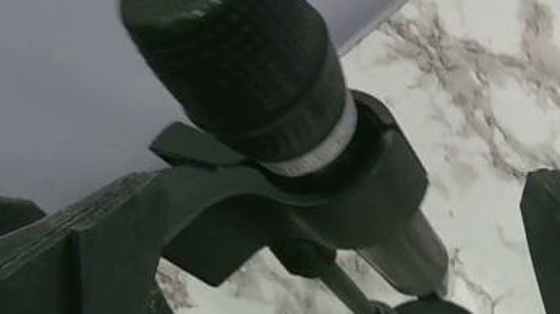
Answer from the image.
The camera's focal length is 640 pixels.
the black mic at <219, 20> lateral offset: 26 millimeters left
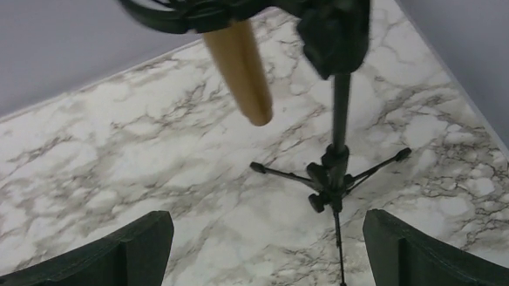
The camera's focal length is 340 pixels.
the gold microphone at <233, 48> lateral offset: 23 millimeters left
